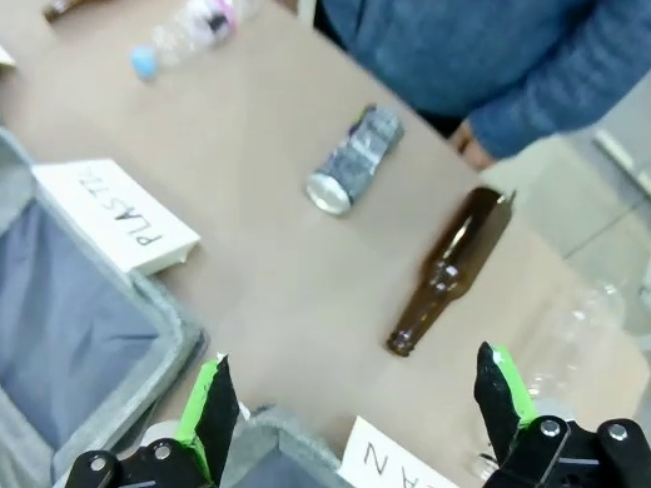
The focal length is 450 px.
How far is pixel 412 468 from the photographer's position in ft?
1.17

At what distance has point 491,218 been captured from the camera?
17.04 inches

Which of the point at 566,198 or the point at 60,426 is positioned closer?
the point at 60,426

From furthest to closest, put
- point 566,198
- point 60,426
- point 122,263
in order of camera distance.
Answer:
point 566,198 > point 60,426 > point 122,263

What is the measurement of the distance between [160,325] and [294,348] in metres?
0.13

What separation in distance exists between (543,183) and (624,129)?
0.54 metres

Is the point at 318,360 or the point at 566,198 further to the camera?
the point at 566,198

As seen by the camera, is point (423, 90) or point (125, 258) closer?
point (125, 258)

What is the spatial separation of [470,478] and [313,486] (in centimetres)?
16.1

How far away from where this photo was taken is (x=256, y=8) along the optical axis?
0.52 m

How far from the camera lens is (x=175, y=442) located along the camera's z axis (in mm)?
100

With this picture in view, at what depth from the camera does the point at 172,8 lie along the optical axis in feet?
1.65

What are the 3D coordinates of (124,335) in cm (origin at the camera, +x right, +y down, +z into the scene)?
(-18.6, 8.4, 38.9)

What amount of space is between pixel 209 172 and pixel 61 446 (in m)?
0.31

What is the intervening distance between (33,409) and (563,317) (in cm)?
57.1

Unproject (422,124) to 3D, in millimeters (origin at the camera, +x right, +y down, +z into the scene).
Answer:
(111, -139, 509)

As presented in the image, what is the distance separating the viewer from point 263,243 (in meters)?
0.44

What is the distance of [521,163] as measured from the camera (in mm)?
1561

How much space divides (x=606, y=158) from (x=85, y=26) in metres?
1.90

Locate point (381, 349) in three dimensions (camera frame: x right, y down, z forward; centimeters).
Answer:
(5.4, 10.2, 43.0)

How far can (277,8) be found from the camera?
1.728ft

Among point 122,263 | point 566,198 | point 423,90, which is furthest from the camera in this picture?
point 566,198

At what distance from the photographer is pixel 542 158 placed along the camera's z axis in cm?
158.9
